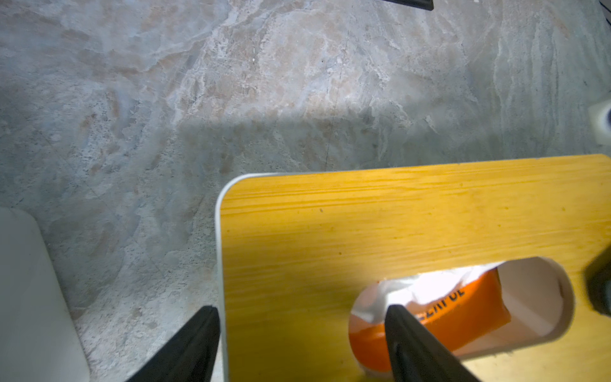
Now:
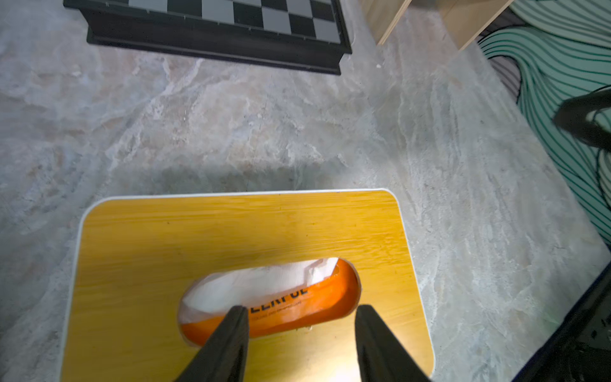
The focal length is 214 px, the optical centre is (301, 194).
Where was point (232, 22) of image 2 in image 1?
out of view
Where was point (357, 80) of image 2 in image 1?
[451, 18]
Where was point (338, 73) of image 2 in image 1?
[430, 6]
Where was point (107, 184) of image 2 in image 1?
[173, 142]
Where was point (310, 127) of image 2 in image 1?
[397, 80]
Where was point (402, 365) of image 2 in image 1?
on the gripper
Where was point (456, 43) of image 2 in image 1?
out of view
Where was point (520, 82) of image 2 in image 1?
out of view
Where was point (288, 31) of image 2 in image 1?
out of view
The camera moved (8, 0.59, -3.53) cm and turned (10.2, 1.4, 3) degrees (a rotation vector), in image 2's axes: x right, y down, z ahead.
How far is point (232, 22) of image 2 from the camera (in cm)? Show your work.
In image 1: out of view, so can't triangulate
Depth ~ 25.5 cm
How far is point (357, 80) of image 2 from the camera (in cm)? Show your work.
In image 1: (451, 18)
Lens distortion: small, but non-square pixels can throw off triangulation
Depth ~ 33.6 cm
